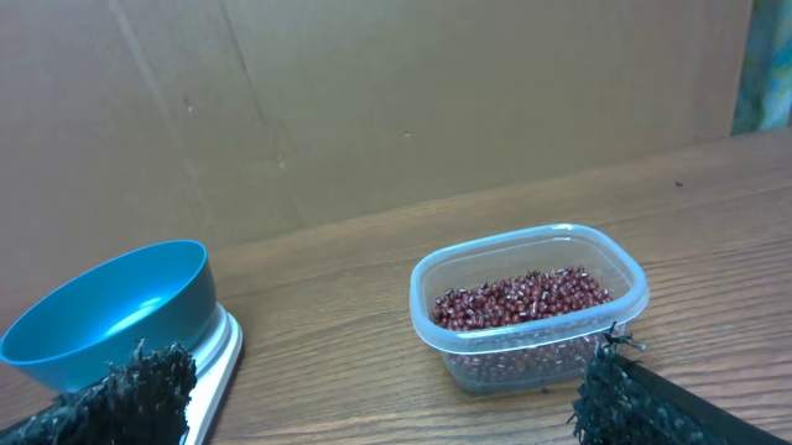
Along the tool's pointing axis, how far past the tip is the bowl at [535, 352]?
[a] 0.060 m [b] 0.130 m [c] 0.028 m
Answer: b
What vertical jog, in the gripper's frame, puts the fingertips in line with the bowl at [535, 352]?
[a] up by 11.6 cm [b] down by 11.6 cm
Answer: b
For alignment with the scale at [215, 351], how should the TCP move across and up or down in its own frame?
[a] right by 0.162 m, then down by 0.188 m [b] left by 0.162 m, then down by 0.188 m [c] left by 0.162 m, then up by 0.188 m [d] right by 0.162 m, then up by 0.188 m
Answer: b
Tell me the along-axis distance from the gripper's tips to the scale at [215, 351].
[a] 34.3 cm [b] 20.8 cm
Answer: b
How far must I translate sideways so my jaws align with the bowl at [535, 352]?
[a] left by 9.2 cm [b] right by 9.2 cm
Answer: b
